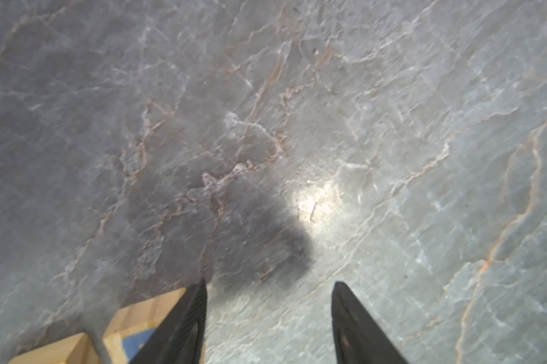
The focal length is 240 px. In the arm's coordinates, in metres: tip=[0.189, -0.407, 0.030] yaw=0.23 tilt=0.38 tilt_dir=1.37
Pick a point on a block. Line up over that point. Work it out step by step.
Block: pixel (68, 358)
Where the gripper would land: (256, 278)
Gap right in the image ≈ -0.073 m
Gap up in the image ≈ -0.016 m
Image right, in the arm's axes = (cos(yaw), sin(yaw)) = (cos(0.23), sin(0.23)) = (0.974, 0.228)
Image up, in the arm's axes = (-sin(yaw), cos(yaw)) = (-0.228, 0.974)
Move = gap right × image right + gap up × image up = -0.073 × (0.974, 0.228) + (-0.016) × (-0.228, 0.974) = (-0.067, -0.032) m
Goal = tip + move = (0.189, -0.407) + (-0.067, -0.032) = (0.122, -0.439) m
Distance to move = √((-0.067)² + (-0.032)²) = 0.074 m
Lined up already (within 0.02 m)? 0.074 ≥ 0.02, so no
